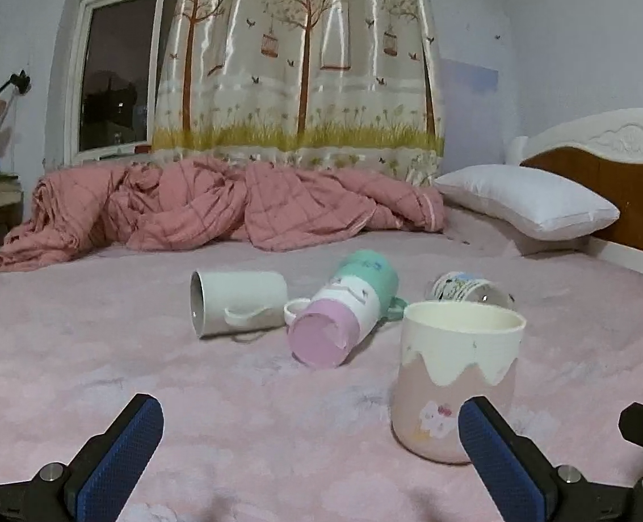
What depth would a depth sensor at the camera report for the spot at (344, 415) (cm)? Answer: 25.3 centimetres
how far behind the spot at (225, 273), depth-wise, is the spot at (566, 150) (cm)? Answer: 69.9 centimetres
Estimate how far from the lens the spot at (131, 190) is. Answer in cm. Answer: 103.4 centimetres
i need the depth for the spot at (201, 96)
Answer in cm. Answer: 126.0 centimetres
Distance of the spot at (318, 17) from the lens (cm)? Answer: 128.4 centimetres
What is the Euclidean distance between the spot at (201, 96) and the spot at (344, 415) (cm)? Answer: 138.1 centimetres
More than 50 centimetres between the camera and the spot at (186, 97)? Answer: yep
